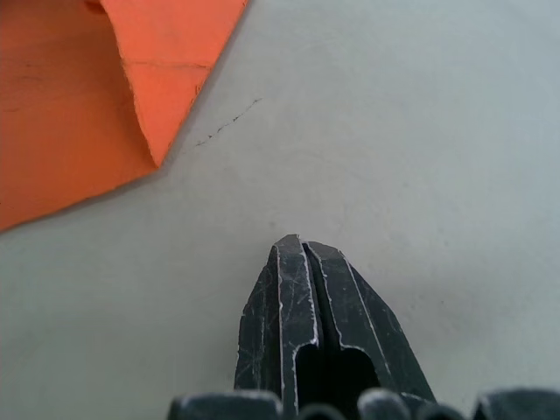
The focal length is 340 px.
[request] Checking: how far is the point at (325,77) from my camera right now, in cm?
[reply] Around 15.1 cm.
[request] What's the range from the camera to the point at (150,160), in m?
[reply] That's 0.121 m.
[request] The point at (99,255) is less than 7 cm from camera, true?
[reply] No
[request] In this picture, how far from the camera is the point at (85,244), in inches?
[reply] The camera is 4.3 in from the point at (85,244).
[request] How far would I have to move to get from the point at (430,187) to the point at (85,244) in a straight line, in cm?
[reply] 12.3 cm or so.
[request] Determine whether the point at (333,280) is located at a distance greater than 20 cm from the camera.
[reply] No
